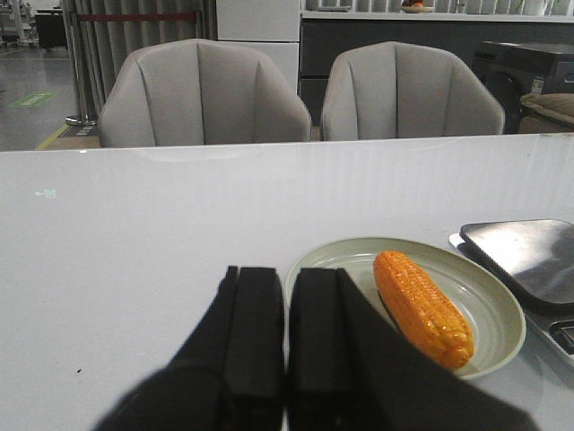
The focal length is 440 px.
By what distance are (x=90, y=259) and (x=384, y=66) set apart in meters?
0.97

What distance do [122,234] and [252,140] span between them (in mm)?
637

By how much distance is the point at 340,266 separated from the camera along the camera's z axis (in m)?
0.45

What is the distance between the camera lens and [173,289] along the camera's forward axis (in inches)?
16.89

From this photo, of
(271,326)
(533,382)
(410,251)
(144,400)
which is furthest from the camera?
(410,251)

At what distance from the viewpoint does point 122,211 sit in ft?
1.92

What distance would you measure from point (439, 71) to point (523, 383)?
1016 mm

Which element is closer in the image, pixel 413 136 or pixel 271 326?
pixel 271 326

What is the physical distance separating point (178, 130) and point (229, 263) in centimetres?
70.3

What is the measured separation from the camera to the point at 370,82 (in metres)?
1.19

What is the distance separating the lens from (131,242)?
1.671 feet

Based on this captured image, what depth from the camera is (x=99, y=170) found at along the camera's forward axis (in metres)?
0.72

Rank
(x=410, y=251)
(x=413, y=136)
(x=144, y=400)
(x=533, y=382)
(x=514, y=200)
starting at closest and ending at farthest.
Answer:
(x=144, y=400), (x=533, y=382), (x=410, y=251), (x=514, y=200), (x=413, y=136)

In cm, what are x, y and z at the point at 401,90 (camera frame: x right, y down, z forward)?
(31.4, -29.1, 122.0)

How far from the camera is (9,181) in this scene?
0.67 meters

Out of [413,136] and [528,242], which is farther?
[413,136]

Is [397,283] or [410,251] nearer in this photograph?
[397,283]

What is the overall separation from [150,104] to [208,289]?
2.431 feet

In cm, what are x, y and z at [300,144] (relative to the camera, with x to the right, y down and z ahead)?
(2.5, -10.3, 87.7)

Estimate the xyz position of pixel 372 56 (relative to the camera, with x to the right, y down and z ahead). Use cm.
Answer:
(23.0, -37.8, 119.8)

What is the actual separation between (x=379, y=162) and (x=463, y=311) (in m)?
0.42

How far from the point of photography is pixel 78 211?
582mm

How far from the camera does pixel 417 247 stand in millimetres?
461
